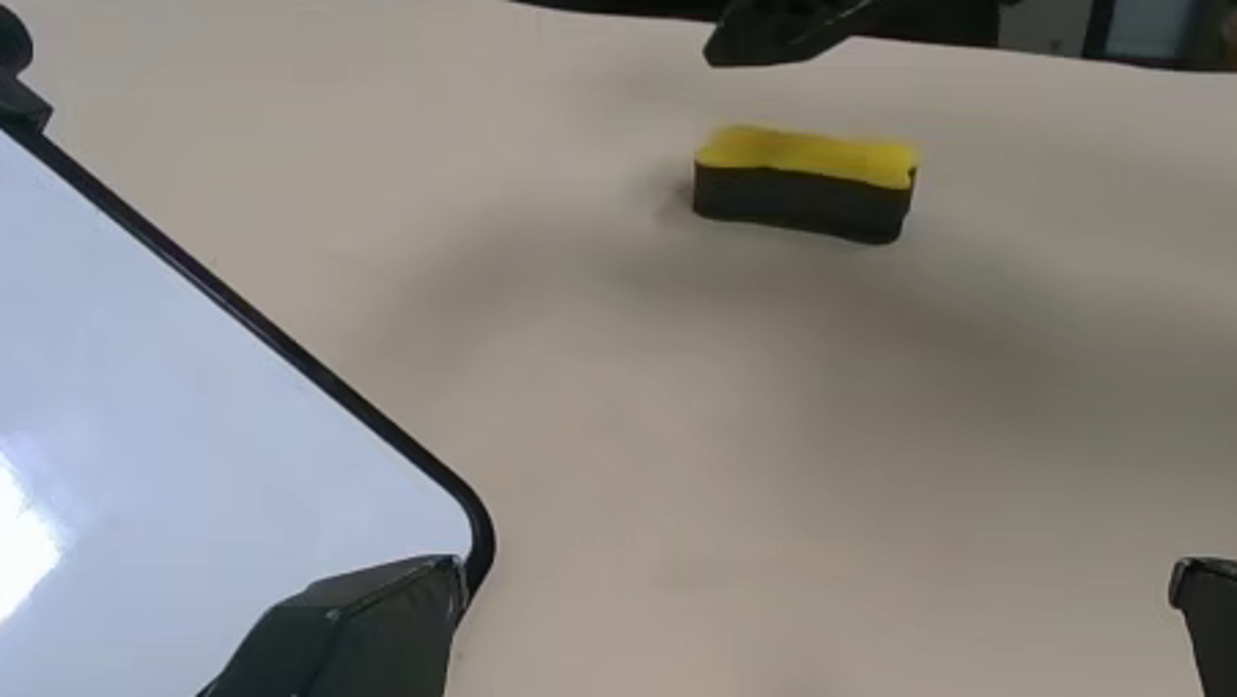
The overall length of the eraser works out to 7.2 cm.
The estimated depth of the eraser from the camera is 36.0 cm.
